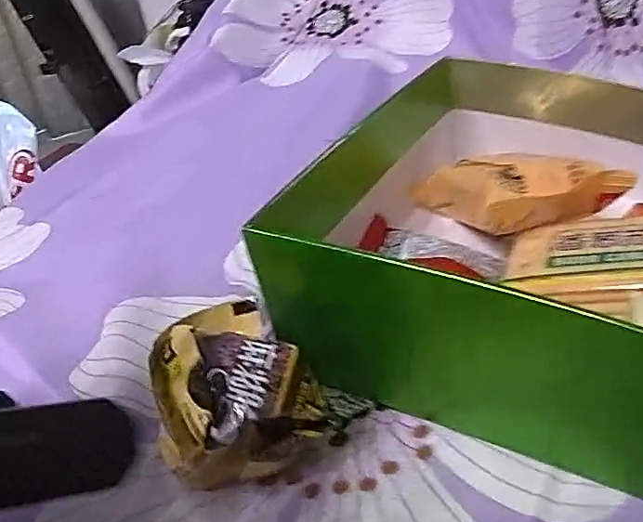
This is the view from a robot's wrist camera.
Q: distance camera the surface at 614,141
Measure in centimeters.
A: 28.8 cm
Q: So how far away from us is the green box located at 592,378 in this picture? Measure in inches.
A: 5.7 in
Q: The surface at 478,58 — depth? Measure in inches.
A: 20.3 in
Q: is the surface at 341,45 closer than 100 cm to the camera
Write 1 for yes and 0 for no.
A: 1
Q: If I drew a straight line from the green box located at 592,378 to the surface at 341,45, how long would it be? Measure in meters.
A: 0.476 m
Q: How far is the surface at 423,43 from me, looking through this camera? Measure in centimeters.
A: 53.4 cm
